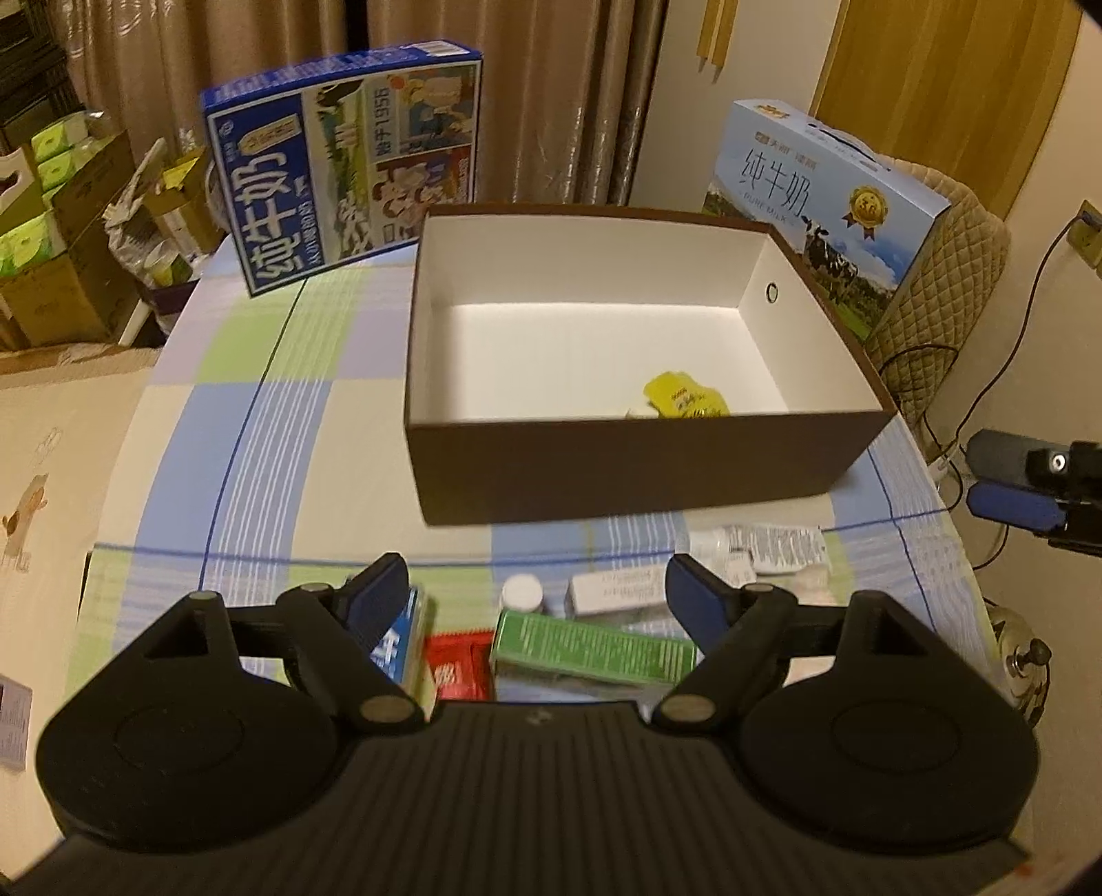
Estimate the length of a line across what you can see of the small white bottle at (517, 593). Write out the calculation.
Real size ~ 2.5 cm
Endpoints: (501, 593), (543, 593)
Size in pixels = 543 - 501 = 42 px
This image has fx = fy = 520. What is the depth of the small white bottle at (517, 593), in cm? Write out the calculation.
Distance = focal length * real size / size in pixels = 520 * 2.5 / 42 = 31.0 cm
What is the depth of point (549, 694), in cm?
29.8
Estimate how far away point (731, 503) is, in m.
0.39
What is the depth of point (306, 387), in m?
0.43
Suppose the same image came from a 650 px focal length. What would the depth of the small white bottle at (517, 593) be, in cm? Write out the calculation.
Distance = focal length * real size / size in pixels = 650 * 2.5 / 42 = 38.7 cm
